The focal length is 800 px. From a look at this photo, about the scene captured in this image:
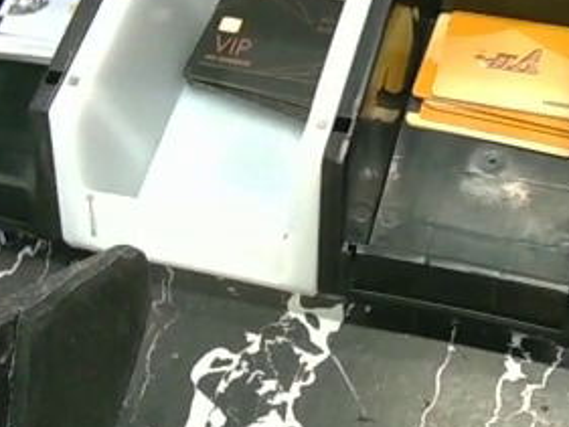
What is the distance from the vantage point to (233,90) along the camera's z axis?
418mm

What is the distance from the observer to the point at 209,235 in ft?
1.157

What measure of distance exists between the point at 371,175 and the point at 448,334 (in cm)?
8.0

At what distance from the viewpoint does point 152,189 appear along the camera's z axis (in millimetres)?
414

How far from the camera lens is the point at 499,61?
0.390 meters

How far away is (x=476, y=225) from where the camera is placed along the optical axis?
14.44 inches

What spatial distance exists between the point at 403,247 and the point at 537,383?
0.282 feet

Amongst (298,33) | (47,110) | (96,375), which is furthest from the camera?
(298,33)

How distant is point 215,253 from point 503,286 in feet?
0.407

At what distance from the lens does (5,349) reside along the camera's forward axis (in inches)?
4.11

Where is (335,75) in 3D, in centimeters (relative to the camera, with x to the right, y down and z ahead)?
(2.1, -5.7, 33.0)

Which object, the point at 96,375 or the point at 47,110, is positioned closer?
the point at 96,375

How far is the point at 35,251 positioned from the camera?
1.378 feet

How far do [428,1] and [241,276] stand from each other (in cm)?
16.8

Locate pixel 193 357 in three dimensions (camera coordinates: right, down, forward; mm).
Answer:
(-40, 65, 379)

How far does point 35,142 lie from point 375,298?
0.528ft

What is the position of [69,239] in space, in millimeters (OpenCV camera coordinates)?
(-94, 11, 380)

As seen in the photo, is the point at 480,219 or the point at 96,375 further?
the point at 480,219

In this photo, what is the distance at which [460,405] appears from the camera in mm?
341

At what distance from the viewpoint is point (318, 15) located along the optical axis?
0.421 meters

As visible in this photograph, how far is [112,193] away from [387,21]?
0.153 metres

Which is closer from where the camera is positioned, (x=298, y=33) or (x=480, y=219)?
(x=480, y=219)

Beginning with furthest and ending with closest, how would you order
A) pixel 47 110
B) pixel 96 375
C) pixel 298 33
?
pixel 298 33, pixel 47 110, pixel 96 375
